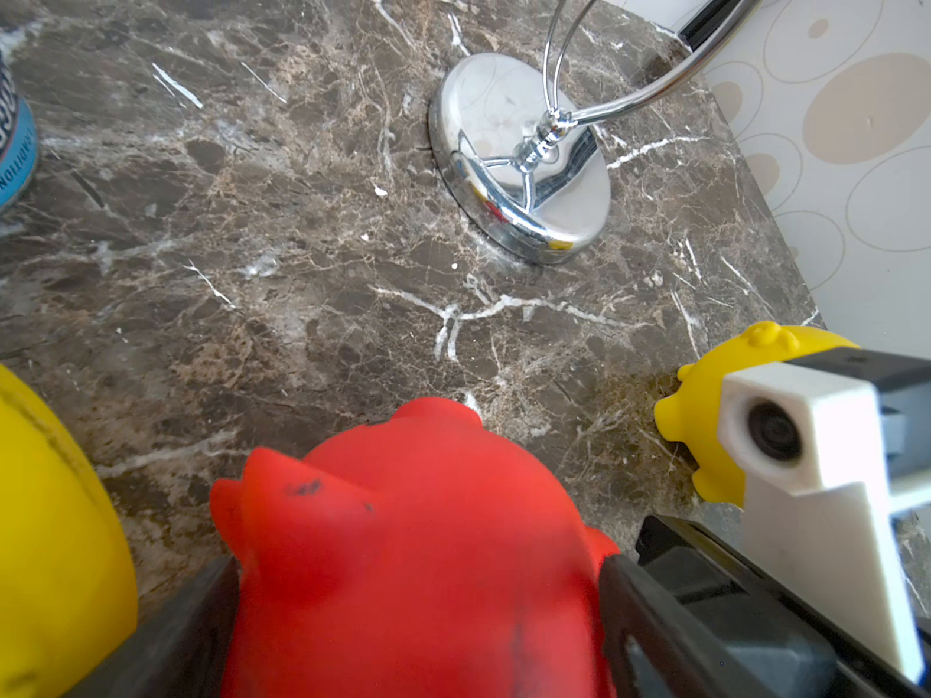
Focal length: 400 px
[INFO] lateral and vertical gripper move to the chrome hook stand at pixel 520,160: 0.067 m to the right, 0.076 m up
[INFO] TCP to the chrome hook stand at pixel 520,160 along tool axis: 0.215 m
